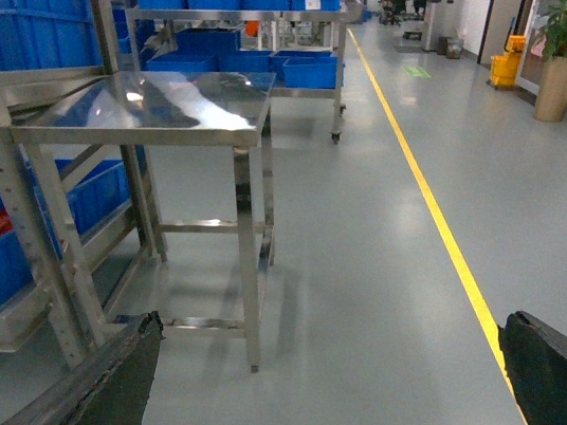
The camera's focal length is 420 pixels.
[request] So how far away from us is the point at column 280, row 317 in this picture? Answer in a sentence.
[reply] Along the camera's viewing axis, the point at column 280, row 317 is 1.51 meters out.
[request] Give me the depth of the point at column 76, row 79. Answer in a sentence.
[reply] The estimated depth of the point at column 76, row 79 from the camera is 1.24 meters.
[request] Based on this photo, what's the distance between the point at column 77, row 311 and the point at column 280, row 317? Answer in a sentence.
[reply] Measured in 3D, the distance from the point at column 77, row 311 to the point at column 280, row 317 is 0.66 meters.
